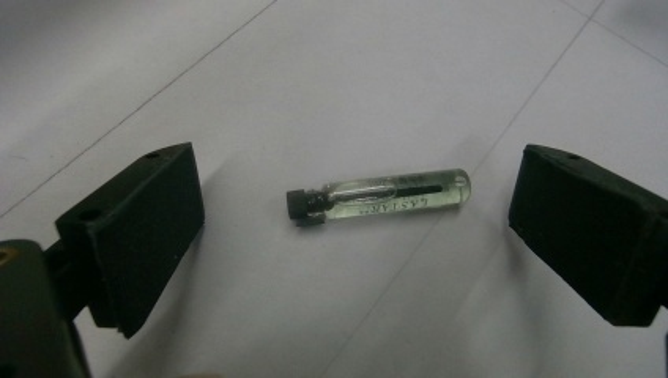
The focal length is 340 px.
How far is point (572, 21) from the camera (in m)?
0.135
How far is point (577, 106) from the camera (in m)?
0.122
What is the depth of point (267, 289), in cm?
9.3
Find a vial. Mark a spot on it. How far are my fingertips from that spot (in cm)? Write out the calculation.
Where the fingertips would meet: pixel (349, 174), depth ≈ 10.8 cm
Vial: pixel (363, 197), depth ≈ 9.6 cm
Forward = object depth − fingertip depth = 9.6 − 10.8 = -1.2 cm
Right of the fingertips ≈ 0.3 cm
Down from the fingertips ≈ 0.7 cm
Straight-line distance = √(forward² + right² + down²) = √((-1.2)² + 0.3² + 0.7²) = 1.4 cm
